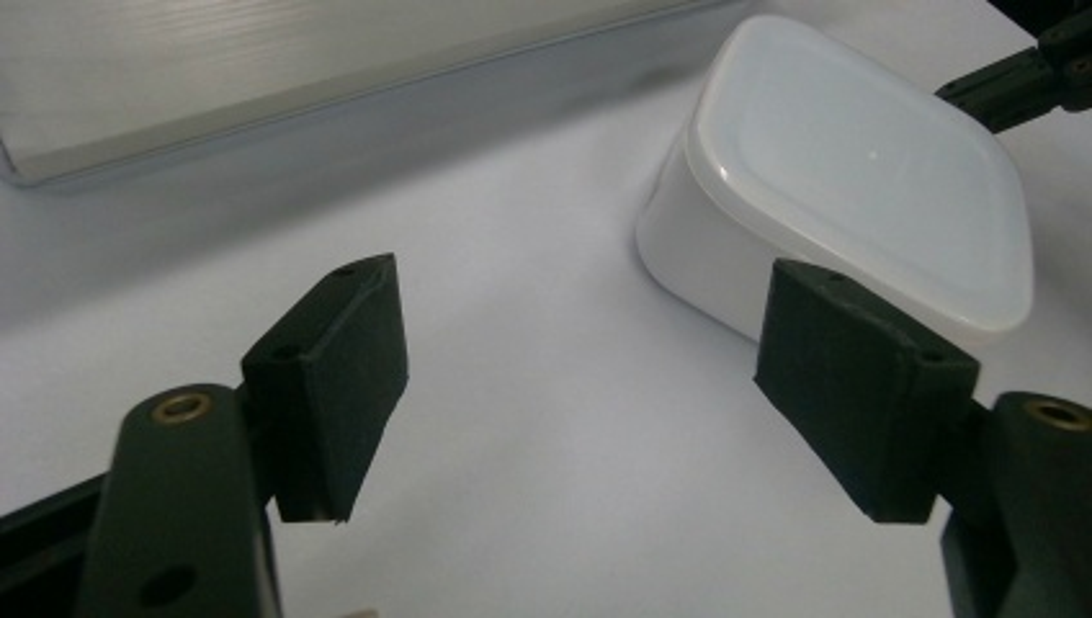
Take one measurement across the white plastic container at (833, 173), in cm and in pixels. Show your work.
Actual size ≈ 12.2 cm
Opposite edges: (683, 131), (1027, 314)
Size in pixels = √((1027 − 683)² + (314 − 131)²) = 390 px
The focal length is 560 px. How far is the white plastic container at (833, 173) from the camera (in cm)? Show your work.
Depth = focal length × actual size / size in pixels = 560 × 12.2 / 390 = 17.5 cm
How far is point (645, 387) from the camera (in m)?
0.199
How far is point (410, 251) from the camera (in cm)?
19.9
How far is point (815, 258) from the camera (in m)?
0.168
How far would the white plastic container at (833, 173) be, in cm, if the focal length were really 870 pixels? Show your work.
Depth = focal length × actual size / size in pixels = 870 × 12.2 / 390 = 27.2 cm
